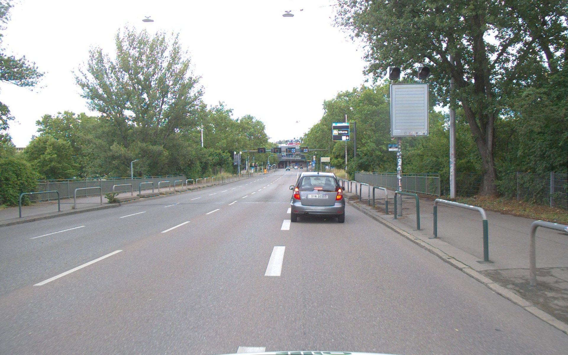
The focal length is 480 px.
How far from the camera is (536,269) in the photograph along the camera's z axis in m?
7.24

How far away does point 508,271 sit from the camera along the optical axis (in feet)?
23.7

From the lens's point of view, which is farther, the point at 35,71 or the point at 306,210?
the point at 35,71

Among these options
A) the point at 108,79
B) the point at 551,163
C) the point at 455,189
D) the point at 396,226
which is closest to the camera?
the point at 396,226

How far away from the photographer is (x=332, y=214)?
14333 millimetres

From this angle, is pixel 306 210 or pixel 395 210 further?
pixel 395 210

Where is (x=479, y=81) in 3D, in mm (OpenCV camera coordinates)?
(8664, -4039, 21727)

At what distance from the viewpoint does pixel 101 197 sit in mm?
31108

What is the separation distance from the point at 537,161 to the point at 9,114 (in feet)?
73.6

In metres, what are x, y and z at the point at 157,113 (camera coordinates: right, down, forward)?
(-14.25, -6.28, 51.73)

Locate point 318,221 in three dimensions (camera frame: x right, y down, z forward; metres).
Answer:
(0.94, 1.43, 15.25)

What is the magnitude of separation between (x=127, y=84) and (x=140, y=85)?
5.47 meters

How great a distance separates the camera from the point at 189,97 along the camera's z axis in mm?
54944

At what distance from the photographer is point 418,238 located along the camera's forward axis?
36.1 feet

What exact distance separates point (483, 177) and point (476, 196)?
0.87m

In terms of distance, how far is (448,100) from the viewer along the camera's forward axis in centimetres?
1885

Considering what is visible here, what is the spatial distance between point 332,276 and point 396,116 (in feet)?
32.9

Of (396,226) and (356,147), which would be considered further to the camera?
(356,147)

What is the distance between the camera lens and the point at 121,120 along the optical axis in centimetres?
5347

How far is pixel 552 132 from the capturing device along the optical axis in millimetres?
17698

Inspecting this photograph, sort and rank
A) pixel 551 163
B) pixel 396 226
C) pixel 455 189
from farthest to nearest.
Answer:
pixel 455 189, pixel 551 163, pixel 396 226

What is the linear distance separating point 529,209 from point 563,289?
1060 cm

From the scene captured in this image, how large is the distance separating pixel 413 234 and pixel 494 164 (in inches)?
431
